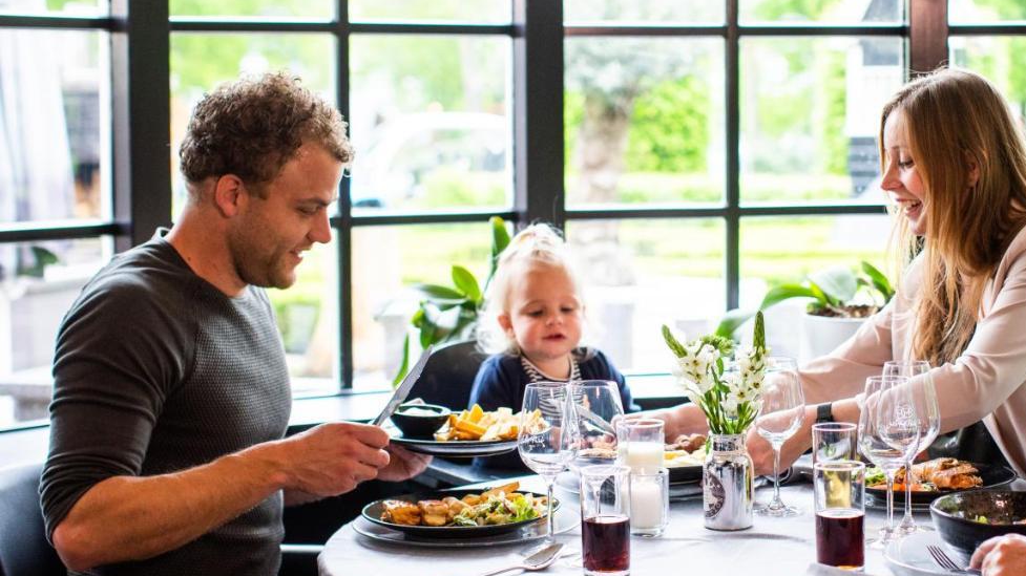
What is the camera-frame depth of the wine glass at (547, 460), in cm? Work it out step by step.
Opposite edges: (545, 381), (548, 540)
Actual span across the line of sight ≈ 22.6 cm
Span in the image = √((548 - 545)² + (540 - 381)²) = 159 px
Focal length ≈ 1420 px
Depth = focal length · actual span / span in the image = 1420 · 22.6 / 159 = 201.8 cm
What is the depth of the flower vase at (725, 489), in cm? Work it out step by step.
Opposite edges: (728, 435), (727, 531)
Actual span across the line of sight ≈ 14.5 cm
Span in the image = √((728 - 727)² + (531 - 435)²) = 96 px
Depth = focal length · actual span / span in the image = 1420 · 14.5 / 96 = 214.5 cm
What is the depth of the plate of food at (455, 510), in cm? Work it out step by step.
Opposite edges: (369, 523), (546, 499)
Actual span across the line of sight ≈ 26.6 cm
Span in the image = √((546 - 369)² + (523 - 499)²) = 179 px
Depth = focal length · actual span / span in the image = 1420 · 26.6 / 179 = 211.0 cm
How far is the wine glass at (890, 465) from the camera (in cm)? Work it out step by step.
Opposite edges: (883, 375), (883, 543)
Actual span across the line of sight ≈ 23.4 cm
Span in the image = 543 - 375 = 168 px
Depth = focal length · actual span / span in the image = 1420 · 23.4 / 168 = 197.8 cm
